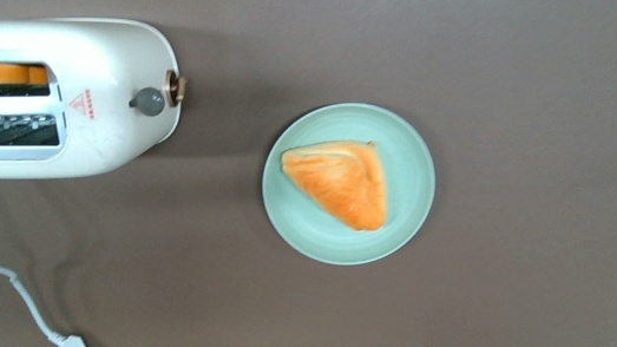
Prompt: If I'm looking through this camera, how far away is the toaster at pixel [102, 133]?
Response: 37.2 centimetres.

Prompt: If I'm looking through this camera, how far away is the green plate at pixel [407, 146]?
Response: 52.7 centimetres.

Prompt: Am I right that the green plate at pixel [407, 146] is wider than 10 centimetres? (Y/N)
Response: Y.

